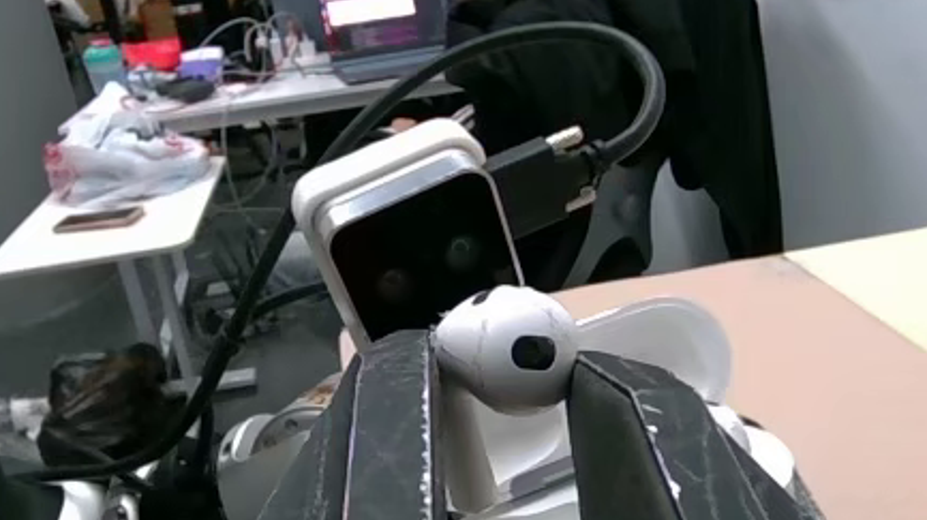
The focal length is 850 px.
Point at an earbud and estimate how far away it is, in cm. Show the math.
Pixel: (506, 341)
Opposite edges: (455, 309), (569, 385)
Apparent size = √((569 - 455)² + (385 - 309)²) = 137 px
Physical size ≈ 1.6 cm
Depth = focal length · physical size / apparent size = 850 · 1.6 / 137 = 9.9 cm
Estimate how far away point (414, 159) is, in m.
0.192
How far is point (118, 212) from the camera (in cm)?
162.4
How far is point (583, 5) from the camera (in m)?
1.160
